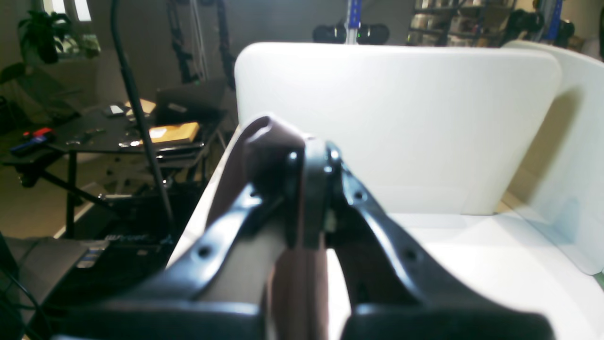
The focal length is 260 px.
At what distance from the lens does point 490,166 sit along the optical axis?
68.6 centimetres

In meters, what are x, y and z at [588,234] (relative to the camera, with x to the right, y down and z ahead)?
(0.731, 0.160, 0.651)

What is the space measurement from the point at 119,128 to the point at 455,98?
1.179m

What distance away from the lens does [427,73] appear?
556 millimetres

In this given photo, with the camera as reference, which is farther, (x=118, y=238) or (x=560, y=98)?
(x=118, y=238)

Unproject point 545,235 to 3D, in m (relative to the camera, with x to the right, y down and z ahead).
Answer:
(0.668, 0.175, 0.707)

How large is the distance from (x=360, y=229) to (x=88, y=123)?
1.424 meters

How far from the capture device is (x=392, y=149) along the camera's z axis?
66.2 centimetres

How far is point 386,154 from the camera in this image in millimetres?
669

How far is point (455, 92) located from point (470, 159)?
202 mm

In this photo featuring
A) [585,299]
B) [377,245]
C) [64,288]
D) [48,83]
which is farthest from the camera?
[48,83]

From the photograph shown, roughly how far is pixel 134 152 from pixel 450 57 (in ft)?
3.170

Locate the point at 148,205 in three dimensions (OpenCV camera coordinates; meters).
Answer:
(-0.793, 0.164, 1.279)

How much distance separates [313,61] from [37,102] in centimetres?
331.2

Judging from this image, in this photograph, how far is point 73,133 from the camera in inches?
39.47

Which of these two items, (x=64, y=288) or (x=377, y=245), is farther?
(x=64, y=288)

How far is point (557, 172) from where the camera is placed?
72.3 centimetres

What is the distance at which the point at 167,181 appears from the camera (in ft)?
2.775

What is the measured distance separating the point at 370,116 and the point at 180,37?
1.149 meters

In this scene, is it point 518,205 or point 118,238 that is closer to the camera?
point 518,205

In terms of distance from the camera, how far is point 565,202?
70.5cm

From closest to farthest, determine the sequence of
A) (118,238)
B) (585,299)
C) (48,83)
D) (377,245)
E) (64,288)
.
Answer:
(377,245) < (585,299) < (64,288) < (118,238) < (48,83)

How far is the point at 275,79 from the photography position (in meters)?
0.572
